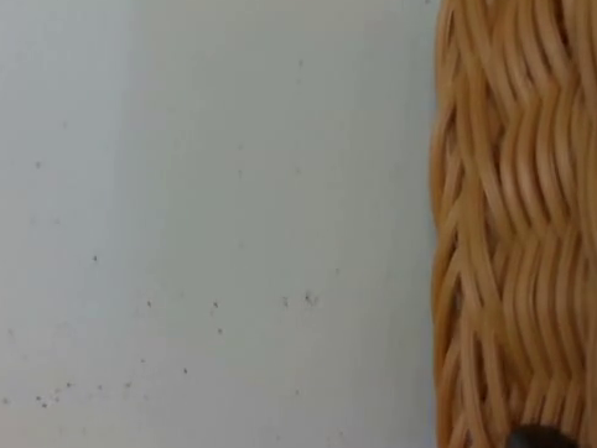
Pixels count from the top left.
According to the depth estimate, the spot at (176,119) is 15.9 centimeters from the camera.
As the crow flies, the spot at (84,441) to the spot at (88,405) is 0.7 centimeters.
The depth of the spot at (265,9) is 17.2 centimeters.
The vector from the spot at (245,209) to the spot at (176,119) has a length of 2.4 centimeters.
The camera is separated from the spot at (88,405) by 14.4 centimeters.
